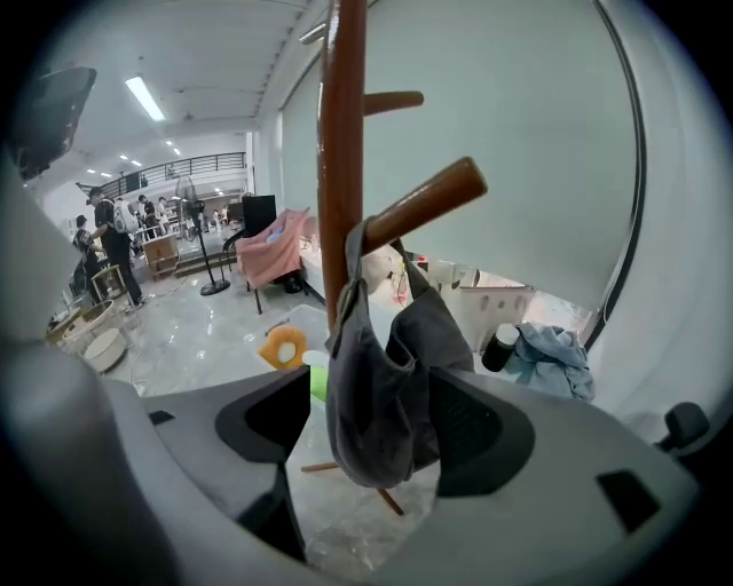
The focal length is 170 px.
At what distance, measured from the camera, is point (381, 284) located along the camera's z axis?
46.63 inches

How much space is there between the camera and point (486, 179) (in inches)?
21.15

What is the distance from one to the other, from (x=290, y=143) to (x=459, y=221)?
2.71m

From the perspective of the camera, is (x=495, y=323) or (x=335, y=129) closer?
(x=335, y=129)

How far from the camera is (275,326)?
37.74 inches

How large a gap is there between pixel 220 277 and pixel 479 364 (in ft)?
11.28

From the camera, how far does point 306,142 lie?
62.05 inches

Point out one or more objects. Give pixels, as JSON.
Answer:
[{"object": "slanted peg", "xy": [417, 204]}]

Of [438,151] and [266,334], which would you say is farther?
[266,334]

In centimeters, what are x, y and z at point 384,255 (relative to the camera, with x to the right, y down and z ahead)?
(11.4, -23.0, 120.2)

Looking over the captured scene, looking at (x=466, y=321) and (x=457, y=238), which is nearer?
(x=466, y=321)

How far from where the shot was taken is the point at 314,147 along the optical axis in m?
1.47

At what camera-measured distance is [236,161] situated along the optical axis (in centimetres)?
614.9

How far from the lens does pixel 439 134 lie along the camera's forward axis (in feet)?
1.98

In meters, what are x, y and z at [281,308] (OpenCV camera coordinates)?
(-0.886, 0.207, 1.644)

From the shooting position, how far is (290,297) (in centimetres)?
185.7

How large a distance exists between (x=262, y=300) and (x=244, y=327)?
1.592ft

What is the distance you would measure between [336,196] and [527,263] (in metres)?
0.74
